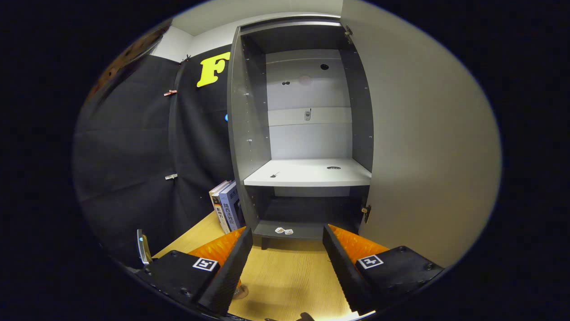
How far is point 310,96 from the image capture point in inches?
20.54

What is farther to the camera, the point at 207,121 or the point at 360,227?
the point at 207,121

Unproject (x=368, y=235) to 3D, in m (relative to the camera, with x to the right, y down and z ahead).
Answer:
(0.227, 0.230, 0.294)

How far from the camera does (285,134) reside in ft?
1.857

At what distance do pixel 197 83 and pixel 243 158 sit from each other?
0.847 meters

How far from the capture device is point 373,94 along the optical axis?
0.257 m

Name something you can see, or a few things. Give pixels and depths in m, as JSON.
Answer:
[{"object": "open cabinet", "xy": [307, 132], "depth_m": 0.549}]

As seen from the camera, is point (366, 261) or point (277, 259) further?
point (277, 259)

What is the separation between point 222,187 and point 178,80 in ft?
3.289

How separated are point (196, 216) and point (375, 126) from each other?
3.939 feet

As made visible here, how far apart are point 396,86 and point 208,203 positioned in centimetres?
111.8

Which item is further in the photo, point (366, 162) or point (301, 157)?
point (301, 157)

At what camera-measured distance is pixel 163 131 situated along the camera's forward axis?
0.696m

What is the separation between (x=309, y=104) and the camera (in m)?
0.528

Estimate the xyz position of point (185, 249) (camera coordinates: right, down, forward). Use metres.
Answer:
(-0.450, 0.451, 0.411)

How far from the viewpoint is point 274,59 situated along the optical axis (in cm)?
51.1

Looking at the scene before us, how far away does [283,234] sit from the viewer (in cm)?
41.3

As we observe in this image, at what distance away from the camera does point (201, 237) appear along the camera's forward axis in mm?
522
